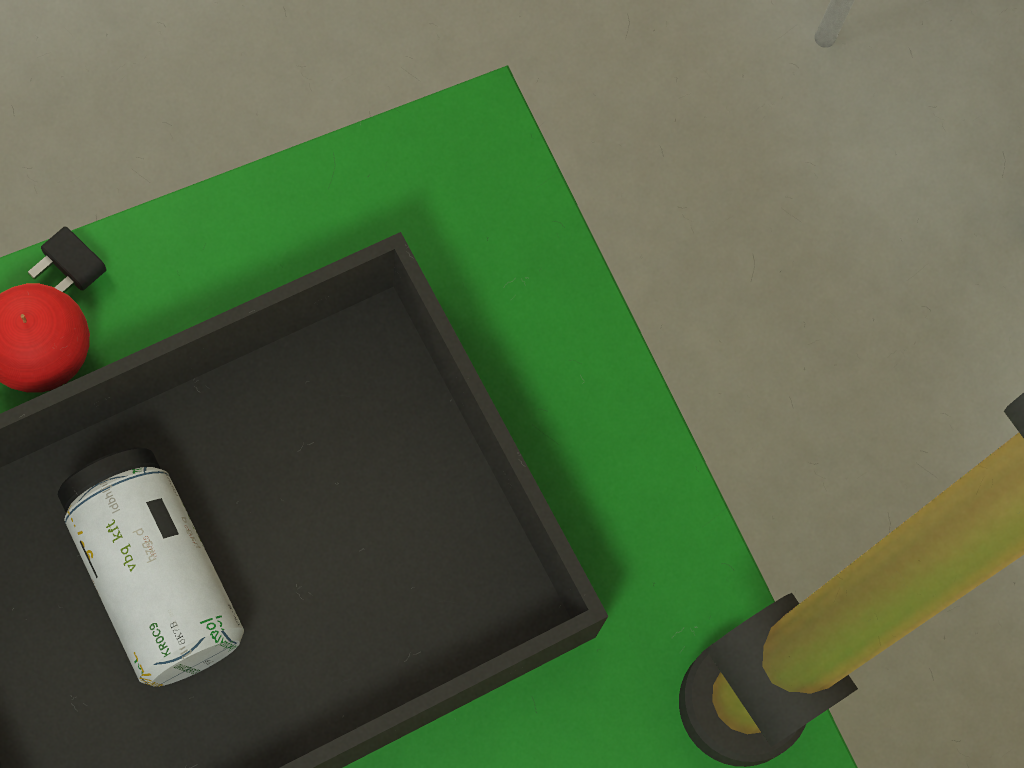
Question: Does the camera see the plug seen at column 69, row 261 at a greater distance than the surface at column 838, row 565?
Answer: no

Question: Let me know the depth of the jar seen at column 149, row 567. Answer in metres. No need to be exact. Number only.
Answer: 1.2

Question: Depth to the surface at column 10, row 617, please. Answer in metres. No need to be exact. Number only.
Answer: 1.3

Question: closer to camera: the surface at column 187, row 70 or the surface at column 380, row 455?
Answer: surface at column 380, row 455

